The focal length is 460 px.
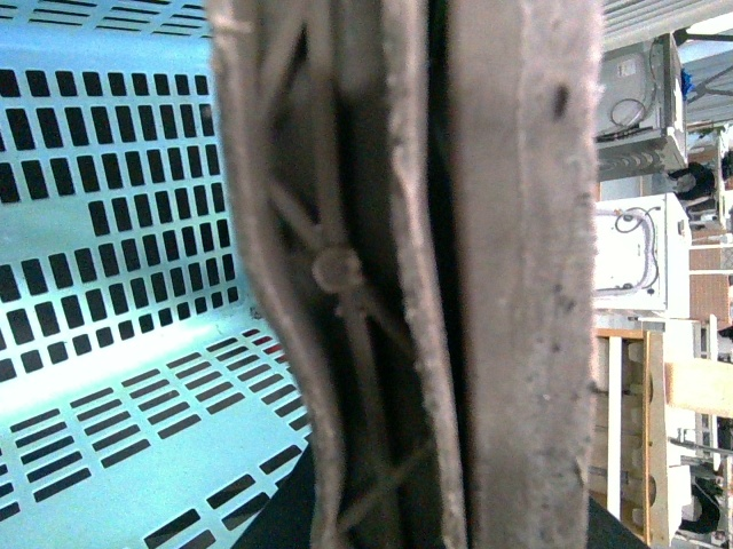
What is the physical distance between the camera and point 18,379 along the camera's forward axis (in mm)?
272

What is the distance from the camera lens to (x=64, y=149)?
25.8cm

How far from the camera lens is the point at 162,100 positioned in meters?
0.281

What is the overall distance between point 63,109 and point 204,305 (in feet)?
0.492

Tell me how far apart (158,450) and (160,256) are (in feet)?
0.415

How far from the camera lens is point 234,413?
271mm

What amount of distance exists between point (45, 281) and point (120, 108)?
0.370ft

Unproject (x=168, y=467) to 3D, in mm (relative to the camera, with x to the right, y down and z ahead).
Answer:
(-103, 98, 237)

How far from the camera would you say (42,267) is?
266 mm

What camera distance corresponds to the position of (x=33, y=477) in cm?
23.3

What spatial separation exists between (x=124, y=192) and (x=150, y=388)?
12.7 cm

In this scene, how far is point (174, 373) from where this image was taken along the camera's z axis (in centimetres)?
31.0

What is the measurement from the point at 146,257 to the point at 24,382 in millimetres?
102

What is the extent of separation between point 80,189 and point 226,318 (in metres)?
0.131

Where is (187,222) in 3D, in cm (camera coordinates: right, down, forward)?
(-12.3, -4.0, 31.3)

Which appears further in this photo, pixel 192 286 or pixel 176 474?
pixel 192 286

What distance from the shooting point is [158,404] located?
282 millimetres

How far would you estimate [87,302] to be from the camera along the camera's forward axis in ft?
0.937

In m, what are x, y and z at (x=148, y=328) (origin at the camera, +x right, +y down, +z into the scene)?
(-0.150, 0.034, 0.313)
